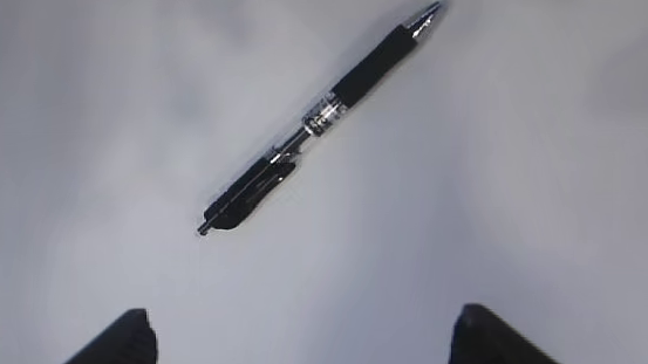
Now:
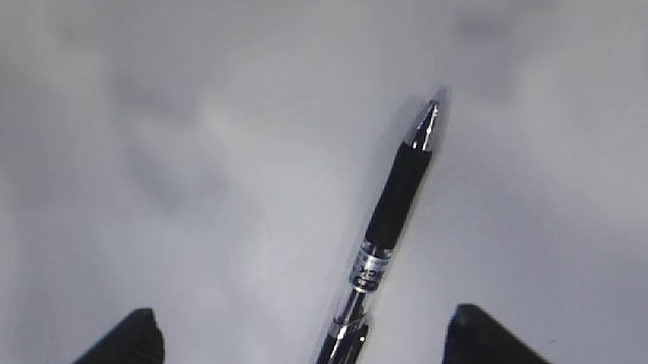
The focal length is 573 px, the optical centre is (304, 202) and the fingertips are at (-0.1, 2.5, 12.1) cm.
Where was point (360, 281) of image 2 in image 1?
[311, 122]
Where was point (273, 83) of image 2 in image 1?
out of view
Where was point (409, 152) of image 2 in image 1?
[399, 36]
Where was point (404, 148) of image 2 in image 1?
[399, 29]
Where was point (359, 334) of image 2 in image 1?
[286, 168]
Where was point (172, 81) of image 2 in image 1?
out of view
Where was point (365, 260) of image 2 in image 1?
[323, 107]
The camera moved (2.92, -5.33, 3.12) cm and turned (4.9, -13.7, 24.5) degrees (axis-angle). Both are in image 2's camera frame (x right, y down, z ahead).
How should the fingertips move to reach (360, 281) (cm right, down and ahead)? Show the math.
In image 1: (311, 122)
Lens distortion: small
Without the rotation = (311, 122) rotated by (-4.9, 13.7, -24.5) degrees = (422, 144)
Shift in y = 144 - 281 = -137 px
Pixels from centre = 144 - 202 = -58 px
Depth = (focal length * move down - pixels from centre * move ahead) / shift = (573 * (-5.33) - (-58) * 3.12) / (-137) = (-3054.09 - (-180.96)) / (-137) = -2873.13 / (-137) = 21.0 cm
Right of the camera = (x - centre x) * depth / focal length = (360 - 304) * 21.0 / 573 = 2.1 cm
Down from the camera = (y - centre y) * depth / focal length = (281 - 202) * 21.0 / 573 = 2.9 cm
Offset = (right, down, depth) - fingertips = (2.1, 2.9, 21.0) - (-0.1, 2.5, 12.1) = (2.2, 0.4, 8.9) cm
Would the fingertips close on that exact spot? no
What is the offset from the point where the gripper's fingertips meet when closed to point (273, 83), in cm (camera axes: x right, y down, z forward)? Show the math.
In image 1: out of view, so can't triangulate
Estimated depth ≈ 21.0 cm
Right of the camera = (x - centre x) * depth / focal length = (273 - 304) * 21.0 / 573 = -1.1 cm
Down from the camera = (y - centre y) * depth / focal length = (83 - 202) * 21.0 / 573 = -4.4 cm
Offset = (right, down, depth) - fingertips = (-1.1, -4.4, 21.0) - (-0.1, 2.5, 12.1) = (-1.0, -6.9, 8.9) cm
Would the fingertips close on that exact spot? no
